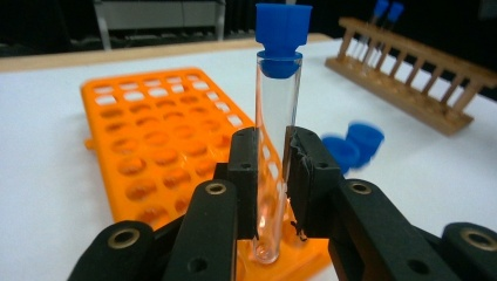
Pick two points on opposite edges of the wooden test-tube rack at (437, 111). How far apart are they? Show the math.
True span ≈ 21.4 cm
Edge pixels: (340, 49), (467, 102)
Span in the image = √((467 - 340)² + (102 - 49)²) = 138 px
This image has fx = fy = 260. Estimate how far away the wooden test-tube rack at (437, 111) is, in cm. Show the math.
Depth = focal length × true span / span in the image = 260 × 21.4 / 138 = 40.3 cm
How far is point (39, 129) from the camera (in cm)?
25.3
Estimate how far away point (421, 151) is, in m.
0.313
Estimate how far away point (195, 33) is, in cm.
223.4
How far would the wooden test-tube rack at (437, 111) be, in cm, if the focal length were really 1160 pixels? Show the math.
Depth = focal length × true span / span in the image = 1160 × 21.4 / 138 = 179.9 cm
